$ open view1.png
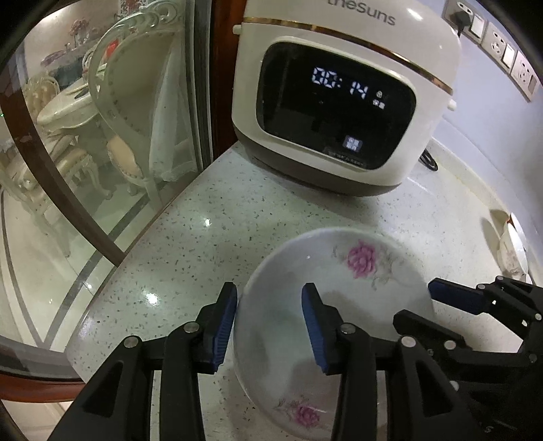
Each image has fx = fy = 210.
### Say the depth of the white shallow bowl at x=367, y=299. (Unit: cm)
14.8 cm

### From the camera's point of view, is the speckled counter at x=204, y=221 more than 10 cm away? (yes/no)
yes

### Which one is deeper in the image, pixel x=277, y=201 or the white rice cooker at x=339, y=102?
pixel x=277, y=201

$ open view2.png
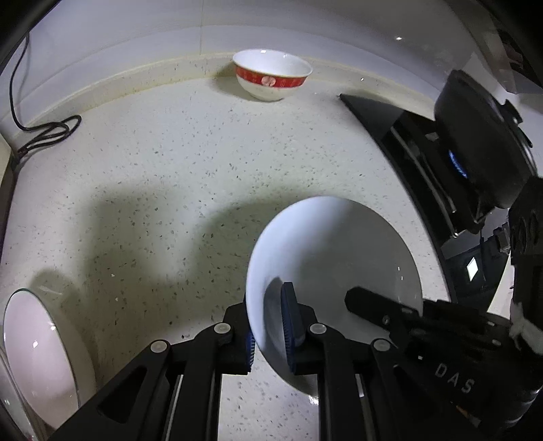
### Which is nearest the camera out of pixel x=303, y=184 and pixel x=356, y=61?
pixel x=303, y=184

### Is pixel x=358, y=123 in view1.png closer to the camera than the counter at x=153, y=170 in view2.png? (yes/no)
yes

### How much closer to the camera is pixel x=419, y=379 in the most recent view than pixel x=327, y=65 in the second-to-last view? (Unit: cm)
5.6 cm

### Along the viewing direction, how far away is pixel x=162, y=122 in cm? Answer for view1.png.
42.3 cm

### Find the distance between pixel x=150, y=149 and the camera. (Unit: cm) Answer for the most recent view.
17.6 cm

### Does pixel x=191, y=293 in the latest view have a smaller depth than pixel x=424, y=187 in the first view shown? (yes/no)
yes

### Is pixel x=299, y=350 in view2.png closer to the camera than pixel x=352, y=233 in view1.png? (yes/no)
yes

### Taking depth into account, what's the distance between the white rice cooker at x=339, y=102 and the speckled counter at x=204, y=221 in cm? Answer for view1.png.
14.1 cm

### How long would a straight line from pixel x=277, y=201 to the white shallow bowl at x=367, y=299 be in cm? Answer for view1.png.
11.8 cm

